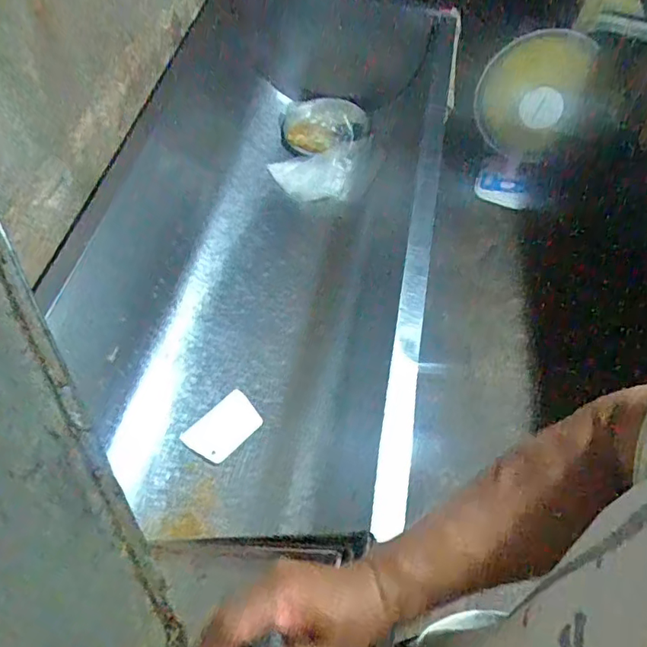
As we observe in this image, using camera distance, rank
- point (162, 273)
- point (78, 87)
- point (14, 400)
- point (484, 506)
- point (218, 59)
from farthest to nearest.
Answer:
point (218, 59) → point (162, 273) → point (78, 87) → point (484, 506) → point (14, 400)

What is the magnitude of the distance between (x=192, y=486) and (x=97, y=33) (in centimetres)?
73.4

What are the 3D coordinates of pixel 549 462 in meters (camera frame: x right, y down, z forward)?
(0.161, 0.099, 0.378)

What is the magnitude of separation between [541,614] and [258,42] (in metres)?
1.207

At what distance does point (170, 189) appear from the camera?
1035 millimetres

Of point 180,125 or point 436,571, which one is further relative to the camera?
point 180,125

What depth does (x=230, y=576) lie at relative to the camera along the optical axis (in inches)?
22.37

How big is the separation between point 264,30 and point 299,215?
39.1cm

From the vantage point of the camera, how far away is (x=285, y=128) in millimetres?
1228

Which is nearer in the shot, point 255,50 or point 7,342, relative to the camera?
point 7,342

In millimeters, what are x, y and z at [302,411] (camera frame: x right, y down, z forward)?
(-37, 156, 938)

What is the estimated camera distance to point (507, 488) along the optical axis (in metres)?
0.393

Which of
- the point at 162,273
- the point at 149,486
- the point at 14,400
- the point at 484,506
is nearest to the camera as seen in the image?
the point at 14,400

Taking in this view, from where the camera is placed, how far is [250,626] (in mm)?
343

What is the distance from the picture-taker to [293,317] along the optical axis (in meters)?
1.043

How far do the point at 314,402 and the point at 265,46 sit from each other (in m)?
0.807

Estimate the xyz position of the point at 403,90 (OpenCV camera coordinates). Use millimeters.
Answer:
(120, -351, 797)

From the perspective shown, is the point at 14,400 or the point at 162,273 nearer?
the point at 14,400

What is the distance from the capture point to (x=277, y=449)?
35.88 inches

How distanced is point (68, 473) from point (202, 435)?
1.727 ft

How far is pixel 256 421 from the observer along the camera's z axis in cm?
93.3

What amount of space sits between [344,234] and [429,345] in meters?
0.624

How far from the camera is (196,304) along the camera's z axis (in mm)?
1026
